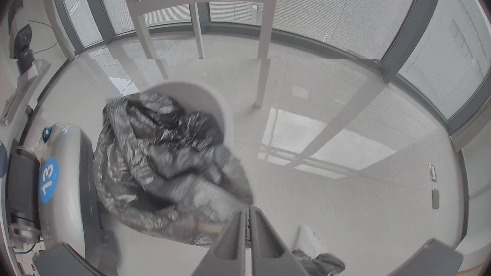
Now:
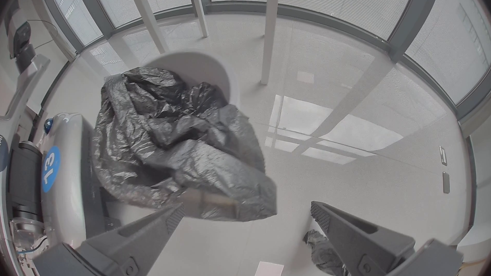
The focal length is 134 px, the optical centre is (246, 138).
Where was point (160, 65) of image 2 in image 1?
[160, 91]
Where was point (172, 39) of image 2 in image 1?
[171, 55]
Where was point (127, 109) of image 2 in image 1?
[127, 133]
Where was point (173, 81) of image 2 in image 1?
[171, 108]
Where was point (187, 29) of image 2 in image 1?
[187, 43]
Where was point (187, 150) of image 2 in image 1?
[187, 186]
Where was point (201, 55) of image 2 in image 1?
[199, 88]
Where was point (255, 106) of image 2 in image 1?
[248, 128]
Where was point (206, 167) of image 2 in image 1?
[202, 202]
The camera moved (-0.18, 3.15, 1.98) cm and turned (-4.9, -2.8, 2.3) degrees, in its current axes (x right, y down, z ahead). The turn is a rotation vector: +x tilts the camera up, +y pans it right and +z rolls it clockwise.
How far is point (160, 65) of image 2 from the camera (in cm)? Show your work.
Same point in image 1: (160, 91)
Lens distortion: too large to triangulate
Depth by eye ≈ 19.3 cm
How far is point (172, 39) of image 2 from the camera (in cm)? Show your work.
Same point in image 1: (171, 55)
Lens distortion: too large to triangulate
Depth by eye ≈ 65.2 cm
